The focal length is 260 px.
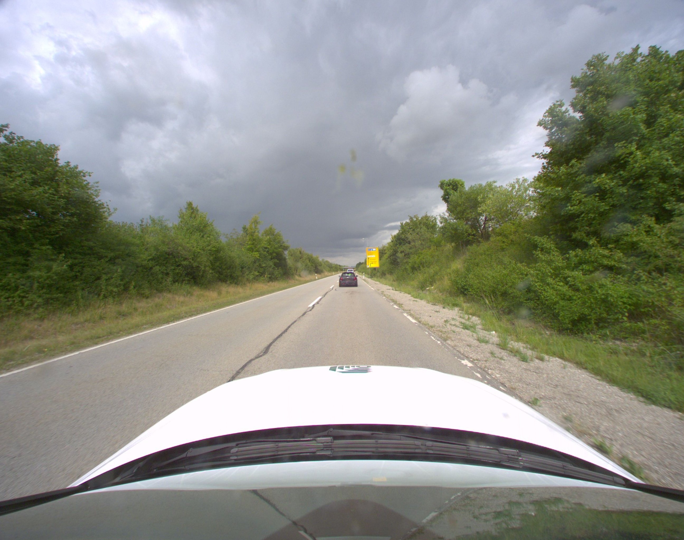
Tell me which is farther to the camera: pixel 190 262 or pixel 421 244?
pixel 421 244

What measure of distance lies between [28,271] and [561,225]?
18122mm

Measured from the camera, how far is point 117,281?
428 inches

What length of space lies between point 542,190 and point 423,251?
1807 cm

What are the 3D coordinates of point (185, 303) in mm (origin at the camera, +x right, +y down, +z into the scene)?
(-8264, 1747, 13117)

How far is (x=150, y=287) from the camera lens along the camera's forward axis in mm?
12579

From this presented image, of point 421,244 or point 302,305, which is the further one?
point 421,244

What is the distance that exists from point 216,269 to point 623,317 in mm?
21299

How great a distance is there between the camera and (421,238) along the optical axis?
27.5 m

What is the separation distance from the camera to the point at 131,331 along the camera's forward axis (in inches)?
263

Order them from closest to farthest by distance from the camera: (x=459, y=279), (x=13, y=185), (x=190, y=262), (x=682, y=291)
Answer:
(x=682, y=291)
(x=13, y=185)
(x=459, y=279)
(x=190, y=262)

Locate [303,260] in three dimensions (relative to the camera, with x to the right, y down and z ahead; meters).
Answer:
(-10.31, -1.95, 61.61)

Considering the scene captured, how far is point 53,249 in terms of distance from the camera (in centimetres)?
856

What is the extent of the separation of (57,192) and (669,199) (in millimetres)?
17881

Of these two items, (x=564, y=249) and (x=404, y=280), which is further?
(x=404, y=280)

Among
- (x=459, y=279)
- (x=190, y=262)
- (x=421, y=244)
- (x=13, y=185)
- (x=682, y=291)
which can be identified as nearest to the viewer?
(x=682, y=291)

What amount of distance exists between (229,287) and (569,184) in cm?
2076

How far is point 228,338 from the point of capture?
586 cm

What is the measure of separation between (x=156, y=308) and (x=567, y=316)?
14.7 metres

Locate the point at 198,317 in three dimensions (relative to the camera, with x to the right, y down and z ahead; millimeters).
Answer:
(-5083, 1671, 8773)

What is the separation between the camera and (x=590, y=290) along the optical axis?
588cm

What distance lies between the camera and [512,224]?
14636 millimetres

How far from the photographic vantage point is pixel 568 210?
24.5ft
